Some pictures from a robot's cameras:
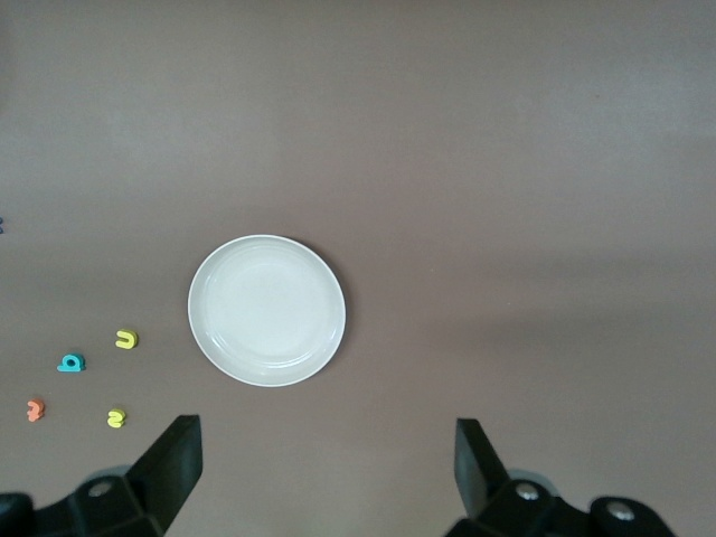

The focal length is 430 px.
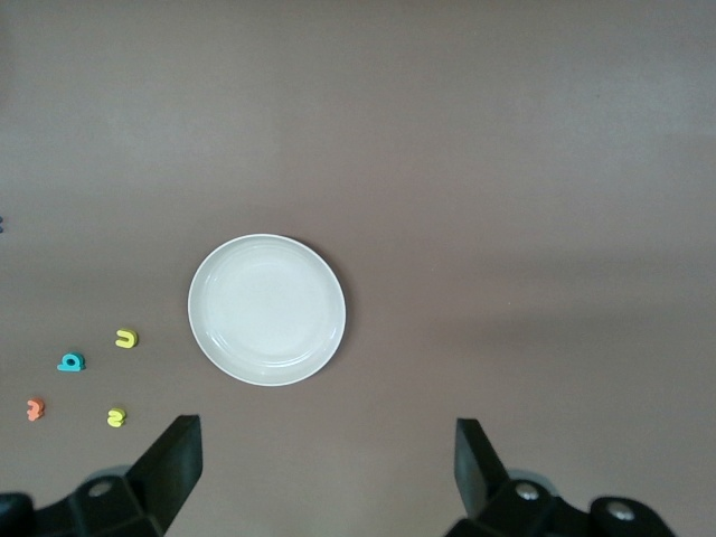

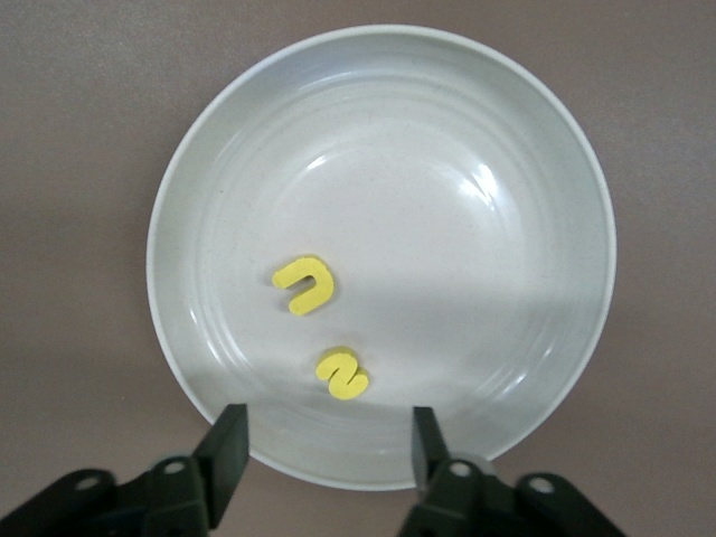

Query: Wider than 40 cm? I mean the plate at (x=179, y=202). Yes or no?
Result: No.
